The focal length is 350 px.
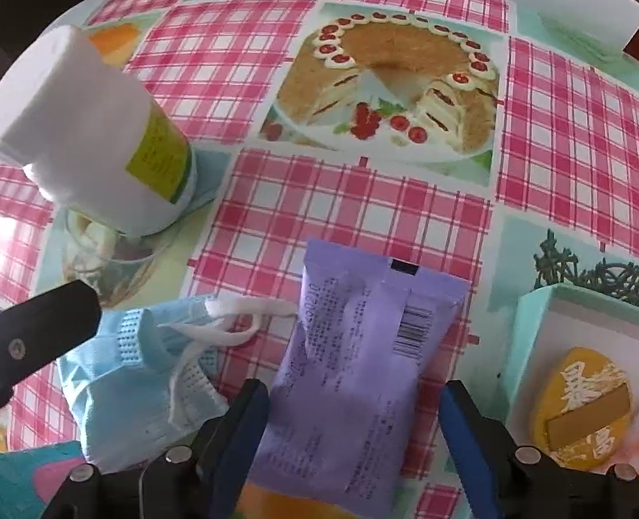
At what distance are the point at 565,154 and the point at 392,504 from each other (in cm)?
18.2

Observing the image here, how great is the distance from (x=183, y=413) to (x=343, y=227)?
0.099 m

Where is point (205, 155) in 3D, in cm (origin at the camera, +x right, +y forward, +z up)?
(-5.8, 16.8, 5.3)

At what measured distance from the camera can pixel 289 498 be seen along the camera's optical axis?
120 millimetres

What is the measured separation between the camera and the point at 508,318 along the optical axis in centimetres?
12.7

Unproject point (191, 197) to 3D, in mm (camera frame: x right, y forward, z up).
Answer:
(-61, 158, 30)

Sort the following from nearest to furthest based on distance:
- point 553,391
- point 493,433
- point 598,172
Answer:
point 493,433 < point 553,391 < point 598,172

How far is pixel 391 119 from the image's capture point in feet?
0.514

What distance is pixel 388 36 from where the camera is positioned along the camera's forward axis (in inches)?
6.70

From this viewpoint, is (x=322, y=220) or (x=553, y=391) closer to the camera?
(x=553, y=391)

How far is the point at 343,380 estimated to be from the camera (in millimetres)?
115

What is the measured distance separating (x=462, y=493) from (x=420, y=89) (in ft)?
0.617

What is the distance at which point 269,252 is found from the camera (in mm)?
149

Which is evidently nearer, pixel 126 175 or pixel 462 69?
pixel 126 175

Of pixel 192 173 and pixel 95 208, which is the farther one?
pixel 192 173

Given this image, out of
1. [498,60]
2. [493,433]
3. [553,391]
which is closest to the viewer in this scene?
[493,433]

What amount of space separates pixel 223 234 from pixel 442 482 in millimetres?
142

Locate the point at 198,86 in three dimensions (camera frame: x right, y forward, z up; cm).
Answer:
(-7.2, 18.1, 10.2)

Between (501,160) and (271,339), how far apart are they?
0.430 feet

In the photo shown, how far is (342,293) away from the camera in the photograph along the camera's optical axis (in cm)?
12.0

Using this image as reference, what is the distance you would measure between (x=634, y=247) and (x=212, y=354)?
0.207 m

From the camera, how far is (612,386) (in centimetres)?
9.5

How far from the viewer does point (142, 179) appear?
0.122 m
